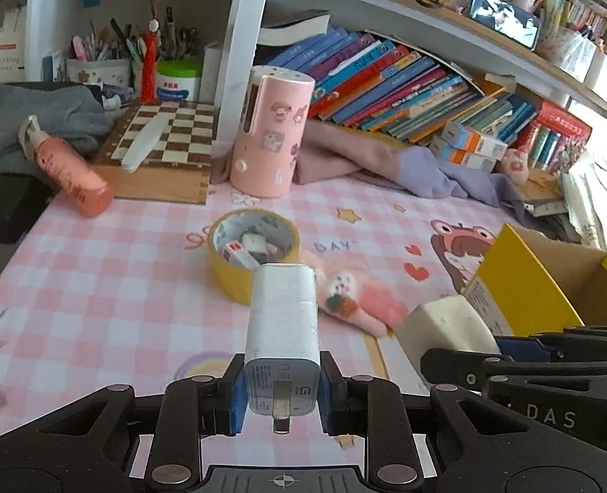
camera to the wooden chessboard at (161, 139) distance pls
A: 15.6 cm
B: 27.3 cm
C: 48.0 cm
C
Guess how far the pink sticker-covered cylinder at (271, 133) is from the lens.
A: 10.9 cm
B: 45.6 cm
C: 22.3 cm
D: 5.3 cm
B
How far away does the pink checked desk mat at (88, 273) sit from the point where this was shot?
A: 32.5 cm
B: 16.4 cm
A
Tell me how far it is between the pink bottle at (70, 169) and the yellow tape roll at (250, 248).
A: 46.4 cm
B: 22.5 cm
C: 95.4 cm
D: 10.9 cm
B
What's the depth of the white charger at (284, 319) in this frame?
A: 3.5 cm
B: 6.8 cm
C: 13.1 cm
C
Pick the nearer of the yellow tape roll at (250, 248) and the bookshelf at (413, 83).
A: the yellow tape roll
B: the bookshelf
A
